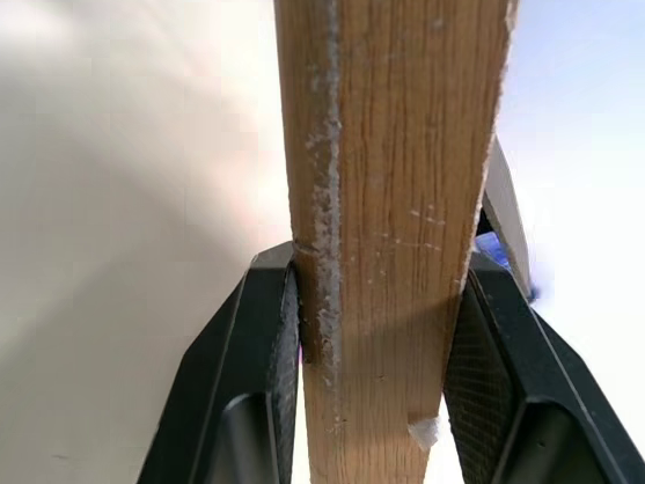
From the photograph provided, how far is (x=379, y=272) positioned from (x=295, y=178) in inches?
0.74

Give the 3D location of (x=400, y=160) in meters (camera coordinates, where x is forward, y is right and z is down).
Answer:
(0.063, 0.011, -0.011)

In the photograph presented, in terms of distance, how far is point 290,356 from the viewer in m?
0.071

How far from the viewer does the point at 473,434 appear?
71mm

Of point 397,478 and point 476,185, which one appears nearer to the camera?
point 476,185

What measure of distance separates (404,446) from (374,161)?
2.50 inches

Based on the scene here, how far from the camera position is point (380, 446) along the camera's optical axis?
94 millimetres

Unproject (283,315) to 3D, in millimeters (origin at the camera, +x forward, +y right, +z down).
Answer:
(66, -6, 11)

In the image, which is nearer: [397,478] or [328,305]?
[328,305]

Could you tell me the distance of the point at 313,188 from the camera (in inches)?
2.58

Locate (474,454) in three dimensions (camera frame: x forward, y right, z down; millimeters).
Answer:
(71, 24, 33)

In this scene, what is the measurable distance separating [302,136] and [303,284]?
0.96 inches

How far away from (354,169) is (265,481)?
0.046 m

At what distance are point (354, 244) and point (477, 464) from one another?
1.53 inches

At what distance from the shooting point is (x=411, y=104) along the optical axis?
6.0 centimetres

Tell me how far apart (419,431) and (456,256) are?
0.043 metres

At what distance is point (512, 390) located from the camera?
5.8 cm

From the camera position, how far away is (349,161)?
63 mm

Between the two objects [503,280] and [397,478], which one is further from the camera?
[397,478]

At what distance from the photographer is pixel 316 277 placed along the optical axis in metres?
0.072

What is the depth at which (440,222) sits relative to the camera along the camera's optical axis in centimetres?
6.6
